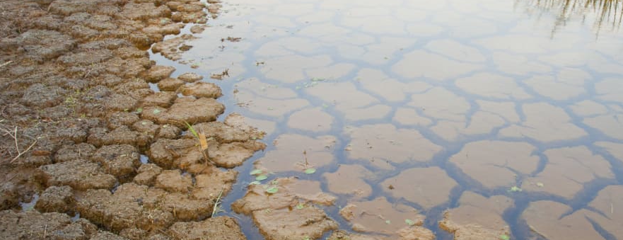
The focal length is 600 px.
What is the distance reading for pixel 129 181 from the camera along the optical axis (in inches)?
121

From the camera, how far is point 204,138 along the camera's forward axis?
3.22 meters

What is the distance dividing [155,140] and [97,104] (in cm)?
61

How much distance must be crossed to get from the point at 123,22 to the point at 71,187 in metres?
2.72

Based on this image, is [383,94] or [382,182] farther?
[383,94]

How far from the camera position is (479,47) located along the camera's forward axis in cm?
490

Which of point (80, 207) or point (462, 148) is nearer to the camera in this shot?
point (80, 207)

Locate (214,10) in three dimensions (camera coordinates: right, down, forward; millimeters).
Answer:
(-914, -1034, 5808)

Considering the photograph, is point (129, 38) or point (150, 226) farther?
point (129, 38)

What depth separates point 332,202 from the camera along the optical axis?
290 cm

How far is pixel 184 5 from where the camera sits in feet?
19.4

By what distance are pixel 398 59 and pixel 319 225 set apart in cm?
226

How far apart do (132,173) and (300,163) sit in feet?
2.84

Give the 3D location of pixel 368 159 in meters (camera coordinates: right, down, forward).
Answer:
(0.32, 0.22, 3.29)

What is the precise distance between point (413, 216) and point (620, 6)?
4.39m

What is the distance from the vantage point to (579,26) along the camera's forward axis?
5.36 metres

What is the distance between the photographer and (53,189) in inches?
114

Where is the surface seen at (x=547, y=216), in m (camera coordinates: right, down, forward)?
(1.12, 0.46, 2.77)

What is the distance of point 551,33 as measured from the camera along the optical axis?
520 centimetres

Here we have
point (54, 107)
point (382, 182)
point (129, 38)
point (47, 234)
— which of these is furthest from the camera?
point (129, 38)

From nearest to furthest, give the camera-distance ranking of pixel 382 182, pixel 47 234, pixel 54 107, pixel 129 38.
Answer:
pixel 47 234
pixel 382 182
pixel 54 107
pixel 129 38

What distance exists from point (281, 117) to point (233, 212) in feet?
3.44

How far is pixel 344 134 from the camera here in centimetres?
357
